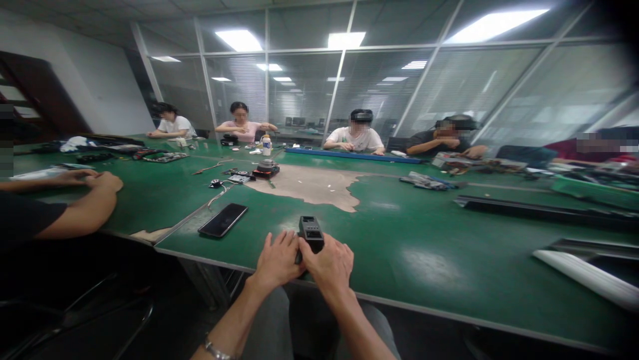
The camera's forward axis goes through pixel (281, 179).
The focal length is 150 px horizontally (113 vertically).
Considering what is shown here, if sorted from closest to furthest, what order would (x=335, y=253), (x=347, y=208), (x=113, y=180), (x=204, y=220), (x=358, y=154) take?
(x=335, y=253) < (x=204, y=220) < (x=347, y=208) < (x=113, y=180) < (x=358, y=154)

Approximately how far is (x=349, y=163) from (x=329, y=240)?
58.52 inches

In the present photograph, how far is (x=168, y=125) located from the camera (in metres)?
2.559

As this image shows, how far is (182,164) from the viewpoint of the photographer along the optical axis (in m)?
1.059

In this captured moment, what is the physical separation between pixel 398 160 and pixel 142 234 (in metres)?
1.784

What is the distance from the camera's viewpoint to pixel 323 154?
1.473 metres

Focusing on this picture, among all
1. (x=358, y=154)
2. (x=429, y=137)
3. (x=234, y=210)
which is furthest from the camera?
(x=429, y=137)

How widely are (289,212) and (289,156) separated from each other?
3.212 ft

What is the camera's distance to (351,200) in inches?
26.00

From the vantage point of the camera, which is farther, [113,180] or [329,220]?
[113,180]

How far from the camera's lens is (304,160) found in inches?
58.62

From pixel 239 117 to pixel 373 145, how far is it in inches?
64.68

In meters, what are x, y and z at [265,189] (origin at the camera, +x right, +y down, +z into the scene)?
(-0.075, 0.062, 0.707)

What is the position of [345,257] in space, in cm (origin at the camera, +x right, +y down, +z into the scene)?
(12.4, 20.1, 30.2)

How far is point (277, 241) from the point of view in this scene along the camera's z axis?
0.395 metres

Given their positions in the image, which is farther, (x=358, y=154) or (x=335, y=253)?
(x=358, y=154)

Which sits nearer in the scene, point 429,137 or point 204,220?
point 204,220

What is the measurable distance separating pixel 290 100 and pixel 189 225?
27.869 feet

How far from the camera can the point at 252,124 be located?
6.456 feet

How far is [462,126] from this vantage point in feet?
5.163

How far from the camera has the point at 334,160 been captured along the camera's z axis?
1682 millimetres

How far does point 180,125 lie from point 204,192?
231.3 centimetres

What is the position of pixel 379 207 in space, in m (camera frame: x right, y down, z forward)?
(0.386, 0.146, 0.615)
